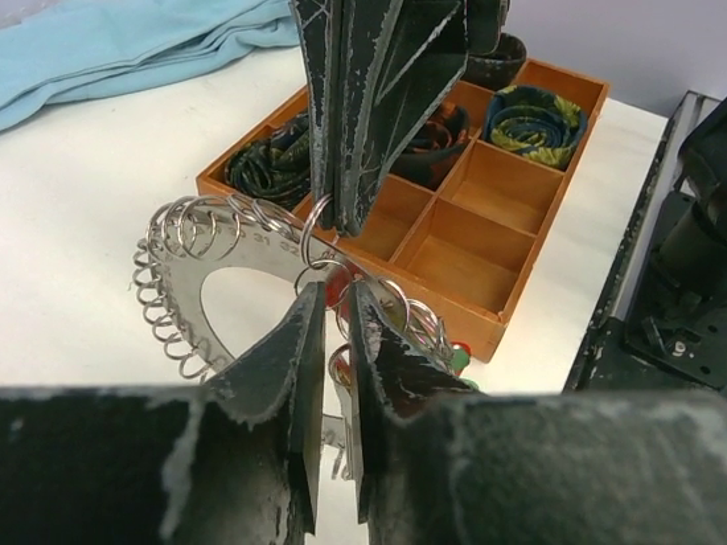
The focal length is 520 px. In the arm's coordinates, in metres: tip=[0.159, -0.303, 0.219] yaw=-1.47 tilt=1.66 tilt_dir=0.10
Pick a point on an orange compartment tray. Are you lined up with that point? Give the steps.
Orange compartment tray: pixel (483, 320)
Spot straight below the gripper: (335, 300)
Error right in the picture ~ 0.099 m
Error up in the picture ~ 0.101 m, after correcting for the viewing angle (in raw pixels, the point is below the landing spot)
Picture right, in the arm's axes = (cos(yaw), sin(yaw)) = (cos(-1.47), sin(-1.47)) = (0.101, -0.995)
Picture up, in the arm's axes = (-sin(yaw), cos(yaw)) = (0.995, 0.101)
Move = error right * picture right + error up * picture up = 0.099 * (0.101, -0.995) + 0.101 * (0.995, 0.101) = (0.110, -0.088) m
Goal = tip + move = (0.159, -0.303) + (0.110, -0.088) = (0.269, -0.391) m
Distance to move = sqrt(0.110**2 + (-0.088)**2) = 0.141 m
Lined up (within 0.02 m)? 0.141 >= 0.02, so no
